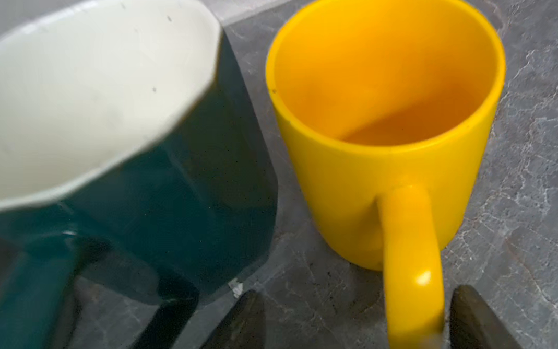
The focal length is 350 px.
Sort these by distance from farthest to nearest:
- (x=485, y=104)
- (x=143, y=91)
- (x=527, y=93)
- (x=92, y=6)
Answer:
1. (x=527, y=93)
2. (x=143, y=91)
3. (x=92, y=6)
4. (x=485, y=104)

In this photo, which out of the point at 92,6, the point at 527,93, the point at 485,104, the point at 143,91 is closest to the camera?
the point at 485,104

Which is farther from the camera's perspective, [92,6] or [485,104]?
[92,6]

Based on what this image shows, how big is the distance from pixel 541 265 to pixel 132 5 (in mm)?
204

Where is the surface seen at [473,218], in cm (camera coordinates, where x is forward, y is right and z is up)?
(17.2, 10.2, -2.2)

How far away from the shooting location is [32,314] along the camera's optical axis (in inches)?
3.72

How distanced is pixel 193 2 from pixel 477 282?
16.4 centimetres

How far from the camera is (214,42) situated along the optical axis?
0.109 meters

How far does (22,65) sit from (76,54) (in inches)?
0.59

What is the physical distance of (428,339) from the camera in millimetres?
91

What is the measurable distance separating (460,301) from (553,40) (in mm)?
238

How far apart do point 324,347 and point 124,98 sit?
0.431 feet

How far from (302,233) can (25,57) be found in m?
0.132

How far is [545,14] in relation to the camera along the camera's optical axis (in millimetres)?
230

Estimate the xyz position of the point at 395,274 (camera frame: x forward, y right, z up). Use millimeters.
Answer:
(90, 30, -23)

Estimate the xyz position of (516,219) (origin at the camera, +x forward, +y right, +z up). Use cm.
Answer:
(16.5, 12.2, -2.3)

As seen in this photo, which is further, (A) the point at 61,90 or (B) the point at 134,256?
(A) the point at 61,90

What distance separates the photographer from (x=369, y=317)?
0.165 m

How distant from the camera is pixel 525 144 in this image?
18.2 centimetres

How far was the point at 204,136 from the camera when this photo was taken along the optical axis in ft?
0.344

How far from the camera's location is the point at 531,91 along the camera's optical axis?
199mm

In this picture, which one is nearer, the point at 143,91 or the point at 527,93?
the point at 143,91

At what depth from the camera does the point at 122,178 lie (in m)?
0.095
